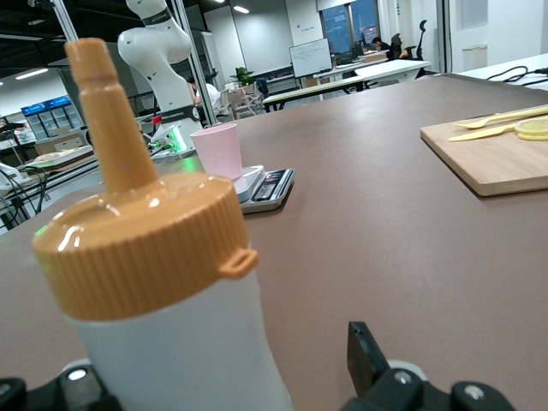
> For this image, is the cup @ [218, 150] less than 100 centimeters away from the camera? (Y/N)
Y.
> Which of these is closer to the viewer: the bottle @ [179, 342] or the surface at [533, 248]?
The bottle @ [179, 342].
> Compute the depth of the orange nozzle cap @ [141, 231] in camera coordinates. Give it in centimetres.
7.7 centimeters.
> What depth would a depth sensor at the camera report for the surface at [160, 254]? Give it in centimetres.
7.8 centimeters.
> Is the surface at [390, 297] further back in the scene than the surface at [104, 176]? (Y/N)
Y.
